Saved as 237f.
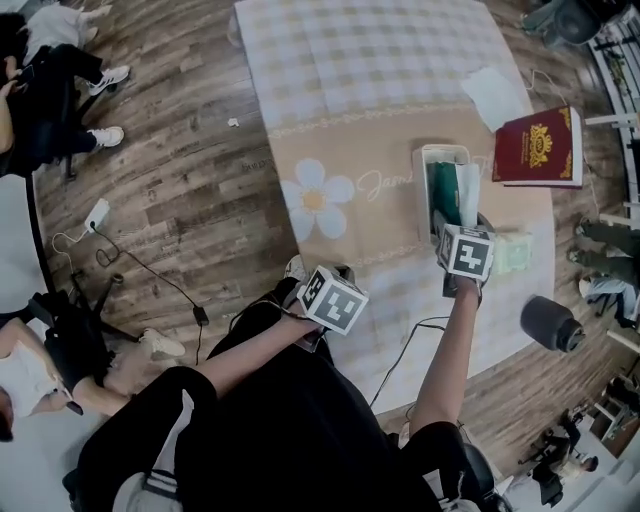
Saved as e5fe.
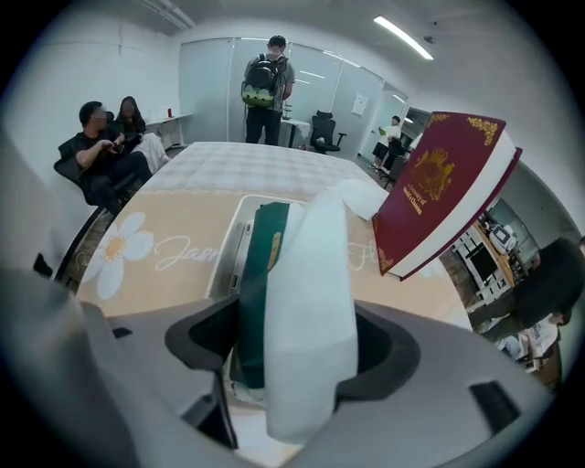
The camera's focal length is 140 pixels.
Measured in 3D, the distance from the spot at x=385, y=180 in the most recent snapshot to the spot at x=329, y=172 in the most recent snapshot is 362.5 centimeters.
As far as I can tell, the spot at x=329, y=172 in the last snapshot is 49.3 centimeters from the camera.
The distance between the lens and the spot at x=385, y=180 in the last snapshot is 307.7 centimeters.
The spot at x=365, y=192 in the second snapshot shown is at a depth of 39.0 centimeters.
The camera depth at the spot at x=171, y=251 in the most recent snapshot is 17.6 centimeters.
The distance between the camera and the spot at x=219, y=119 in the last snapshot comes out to 229.2 centimeters.
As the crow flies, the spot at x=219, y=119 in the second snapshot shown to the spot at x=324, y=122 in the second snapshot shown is 222.6 centimeters.
